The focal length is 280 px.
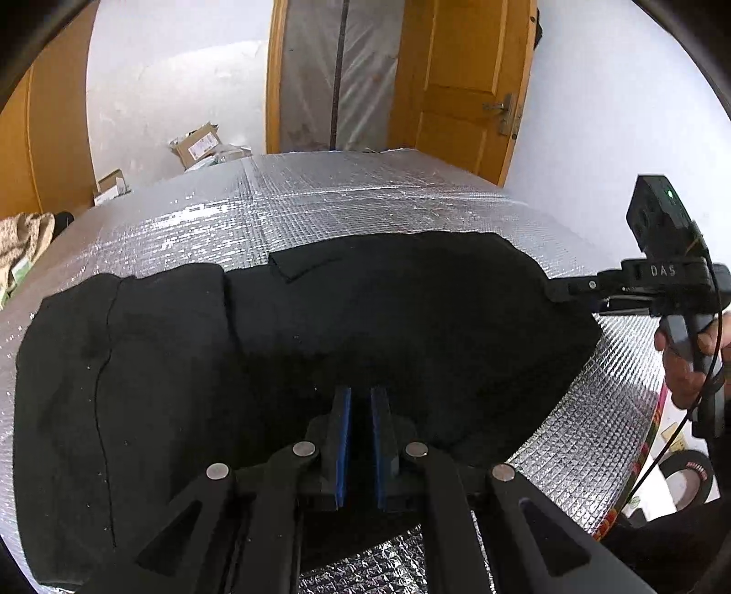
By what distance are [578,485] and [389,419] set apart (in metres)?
0.121

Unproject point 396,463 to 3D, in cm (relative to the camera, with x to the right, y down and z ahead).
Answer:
(0.9, 4.0, 7.2)

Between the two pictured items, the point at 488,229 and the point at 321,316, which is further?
the point at 488,229

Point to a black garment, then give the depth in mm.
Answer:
(365, 320), 141 mm

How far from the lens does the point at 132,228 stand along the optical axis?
0.258 metres

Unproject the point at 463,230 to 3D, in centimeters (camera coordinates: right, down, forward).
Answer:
(11.4, -10.4, 29.5)

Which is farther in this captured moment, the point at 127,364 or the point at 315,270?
the point at 315,270

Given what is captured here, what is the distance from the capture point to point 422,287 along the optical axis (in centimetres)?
16.1

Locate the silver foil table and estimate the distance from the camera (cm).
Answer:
[365,206], 31.1 cm

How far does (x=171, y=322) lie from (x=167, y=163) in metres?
1.420

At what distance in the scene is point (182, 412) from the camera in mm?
92

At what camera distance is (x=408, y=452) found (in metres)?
0.074

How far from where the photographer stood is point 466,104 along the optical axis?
0.905 m

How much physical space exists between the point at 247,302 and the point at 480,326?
13.2cm

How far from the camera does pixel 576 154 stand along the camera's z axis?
2.160 ft

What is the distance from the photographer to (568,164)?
70.5 centimetres

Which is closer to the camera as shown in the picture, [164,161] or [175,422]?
[175,422]

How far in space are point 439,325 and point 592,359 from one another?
0.144m

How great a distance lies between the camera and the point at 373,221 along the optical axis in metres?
0.282

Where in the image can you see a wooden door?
[461, 82]
